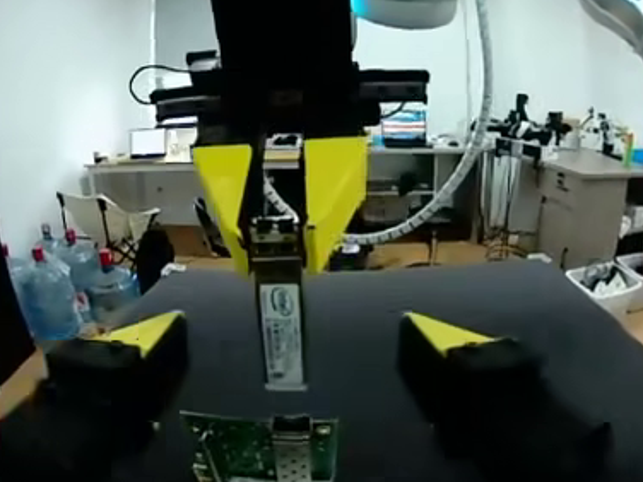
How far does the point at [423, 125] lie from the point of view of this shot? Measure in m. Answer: roughly 2.514 m
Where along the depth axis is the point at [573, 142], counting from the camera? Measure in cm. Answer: roughly 228.2 cm
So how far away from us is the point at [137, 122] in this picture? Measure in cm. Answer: roughly 281.2 cm
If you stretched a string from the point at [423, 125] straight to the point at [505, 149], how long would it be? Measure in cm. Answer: roughly 67.0 cm
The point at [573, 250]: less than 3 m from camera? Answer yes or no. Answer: yes
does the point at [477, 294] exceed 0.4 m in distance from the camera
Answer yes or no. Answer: yes
